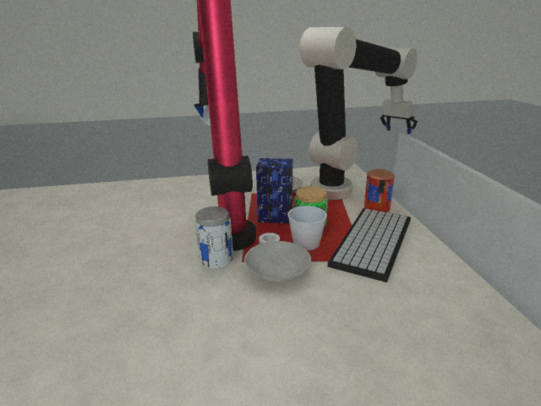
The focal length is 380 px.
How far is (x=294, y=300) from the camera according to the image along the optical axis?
0.736 meters

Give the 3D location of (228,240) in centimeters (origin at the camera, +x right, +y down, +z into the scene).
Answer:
(-9.1, 8.2, 82.0)

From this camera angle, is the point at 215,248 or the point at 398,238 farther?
the point at 398,238

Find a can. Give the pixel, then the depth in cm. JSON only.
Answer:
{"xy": [379, 189], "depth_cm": 102.7}

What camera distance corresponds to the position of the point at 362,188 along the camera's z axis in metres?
1.231

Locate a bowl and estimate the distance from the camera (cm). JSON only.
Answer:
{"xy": [277, 260], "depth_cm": 85.3}

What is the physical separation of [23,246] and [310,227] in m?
0.712

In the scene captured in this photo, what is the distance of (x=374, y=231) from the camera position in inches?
37.04

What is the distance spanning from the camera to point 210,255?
2.664 ft

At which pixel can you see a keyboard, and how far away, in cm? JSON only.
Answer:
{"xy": [371, 244], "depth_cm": 88.4}

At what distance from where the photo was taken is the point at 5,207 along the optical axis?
1144mm

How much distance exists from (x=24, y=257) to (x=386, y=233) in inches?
34.32

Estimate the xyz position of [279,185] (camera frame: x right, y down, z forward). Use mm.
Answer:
(23, -45, 975)

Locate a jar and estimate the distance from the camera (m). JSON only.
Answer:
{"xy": [214, 237], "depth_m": 0.793}

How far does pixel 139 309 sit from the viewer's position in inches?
28.32

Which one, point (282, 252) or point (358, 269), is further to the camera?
point (282, 252)

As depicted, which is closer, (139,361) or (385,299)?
(139,361)

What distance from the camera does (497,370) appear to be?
0.580m

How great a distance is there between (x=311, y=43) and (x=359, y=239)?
510 mm

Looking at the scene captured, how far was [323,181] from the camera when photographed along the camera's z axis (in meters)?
1.165

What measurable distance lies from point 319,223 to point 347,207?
0.886ft
